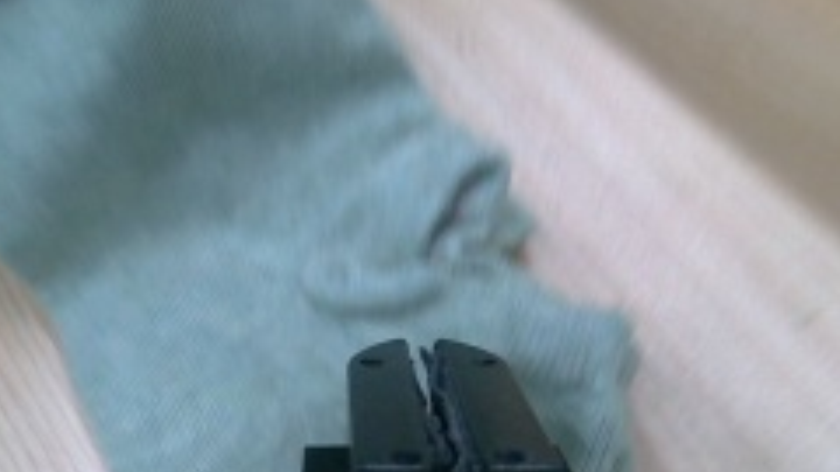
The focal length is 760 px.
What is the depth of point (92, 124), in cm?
12.9
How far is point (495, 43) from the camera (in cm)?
15.1
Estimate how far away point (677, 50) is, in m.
0.145
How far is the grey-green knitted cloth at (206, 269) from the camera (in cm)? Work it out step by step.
Real size ≈ 7.9 cm
Endpoints: (66, 351), (453, 125)
Apparent size = sqrt((453 - 66)^2 + (351 - 125)^2) = 448 px
Depth = focal length * real size / apparent size = 760 * 7.9 / 448 = 13.4 cm
